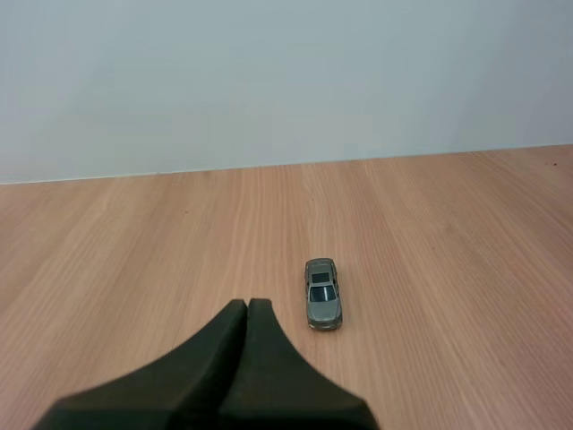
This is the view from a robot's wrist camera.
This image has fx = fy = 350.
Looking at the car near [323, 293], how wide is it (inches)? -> Approximately 1.0 inches.
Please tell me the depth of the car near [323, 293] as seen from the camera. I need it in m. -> I'd say 0.268 metres.
